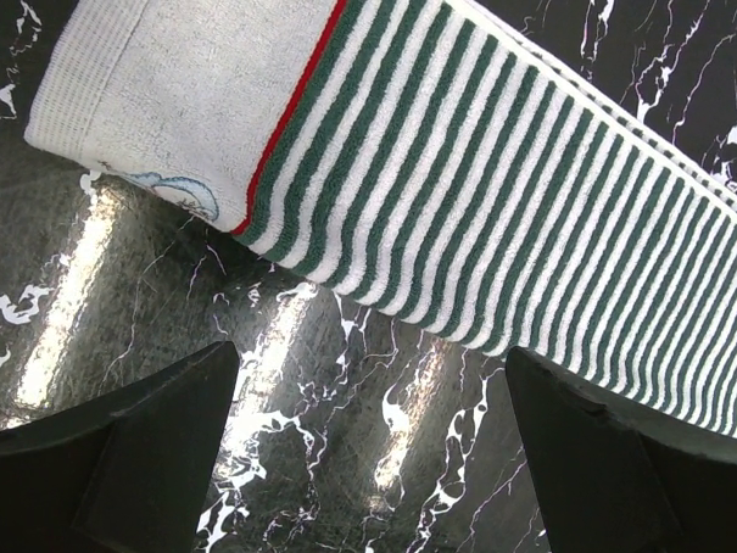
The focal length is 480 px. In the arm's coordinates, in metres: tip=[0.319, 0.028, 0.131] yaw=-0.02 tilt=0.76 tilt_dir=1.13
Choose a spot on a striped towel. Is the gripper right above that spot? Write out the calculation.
Striped towel: pixel (441, 176)
Going straight down, the gripper lands at: (293, 293)
Offset right in the image ~ 0.083 m
Offset up in the image ~ 0.065 m
Image right, in the arm's axes = (cos(yaw), sin(yaw)) = (cos(-0.02), sin(-0.02)) = (1.000, -0.020)
Image up, in the arm's axes = (-sin(yaw), cos(yaw)) = (0.020, 1.000)
Move = offset right * image right + offset up * image up = 0.083 * (1.000, -0.020) + 0.065 * (0.020, 1.000) = (0.084, 0.063) m
New position = tip + move = (0.319, 0.028) + (0.084, 0.063) = (0.403, 0.091) m
Distance to move = sqrt(0.084**2 + 0.063**2) = 0.105 m
Lined up (within 0.02 m)? 0.105 >= 0.02, so no
